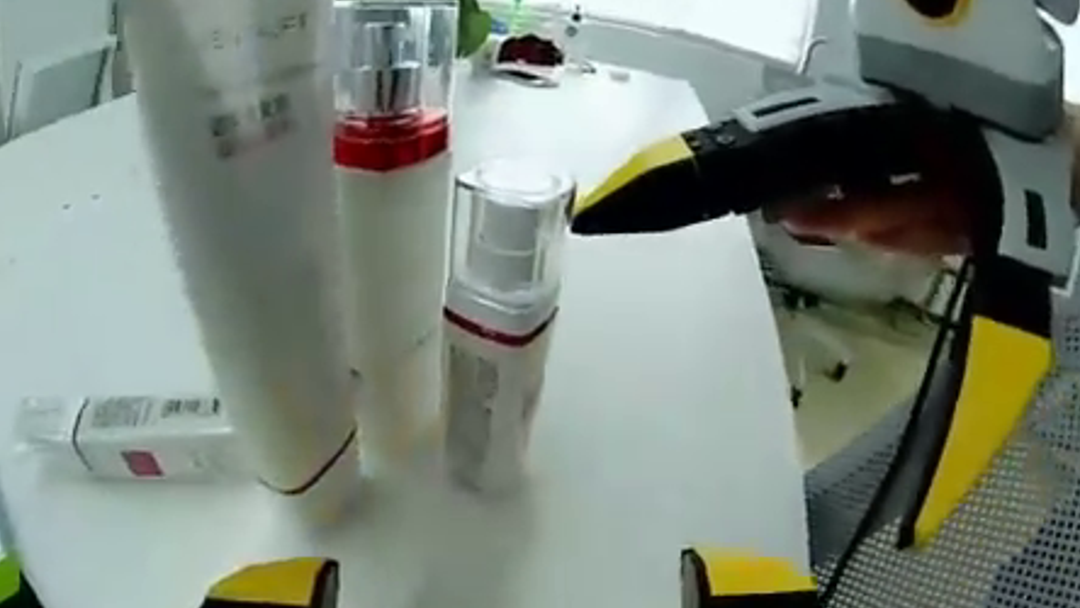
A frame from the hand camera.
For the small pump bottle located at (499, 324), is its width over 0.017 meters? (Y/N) Y
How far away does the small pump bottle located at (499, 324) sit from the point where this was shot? It's about 141 millimeters away.
